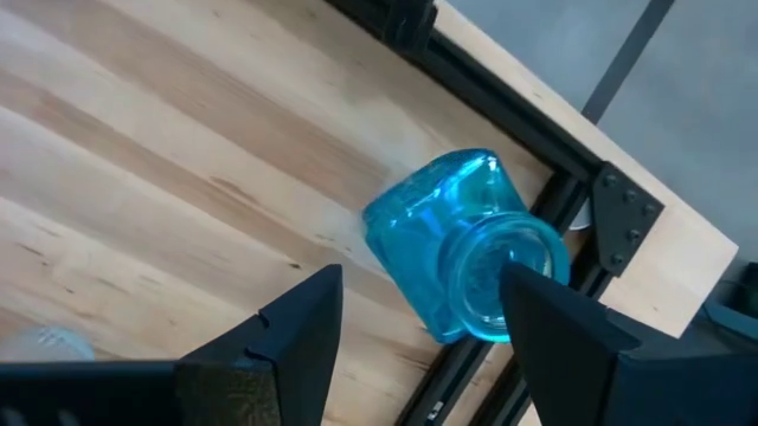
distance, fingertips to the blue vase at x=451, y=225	5.4 cm.
